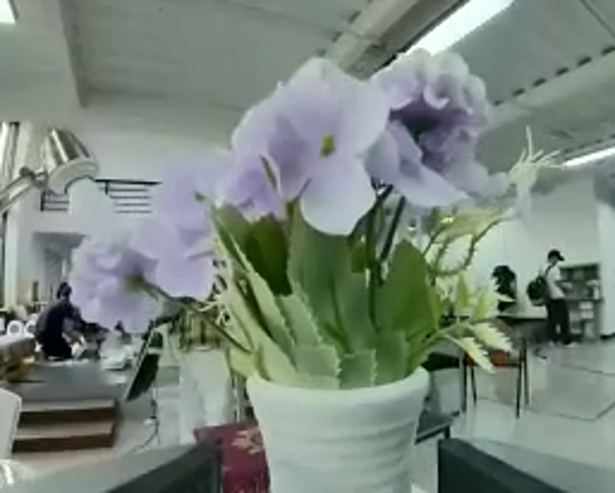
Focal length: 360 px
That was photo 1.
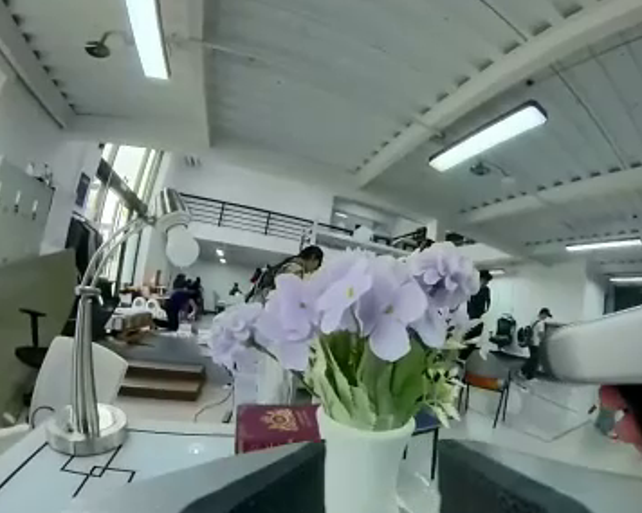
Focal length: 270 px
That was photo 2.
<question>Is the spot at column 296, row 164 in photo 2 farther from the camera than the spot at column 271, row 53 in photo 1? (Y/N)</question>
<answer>Y.</answer>
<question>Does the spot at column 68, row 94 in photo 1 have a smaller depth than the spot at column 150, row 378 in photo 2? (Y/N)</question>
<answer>N.</answer>
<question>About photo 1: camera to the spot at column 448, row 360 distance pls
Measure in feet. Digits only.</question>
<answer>9.0</answer>
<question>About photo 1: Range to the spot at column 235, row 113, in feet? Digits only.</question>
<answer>11.3</answer>
